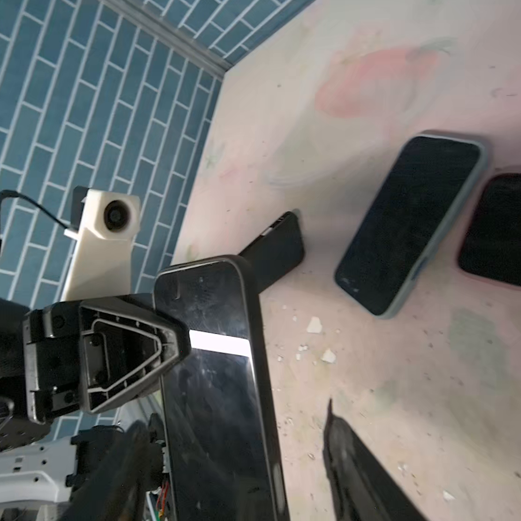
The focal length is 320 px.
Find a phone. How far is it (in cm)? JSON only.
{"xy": [439, 165], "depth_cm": 26.0}
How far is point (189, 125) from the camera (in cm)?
80.6
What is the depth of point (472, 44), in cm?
27.6
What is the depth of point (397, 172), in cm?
29.2
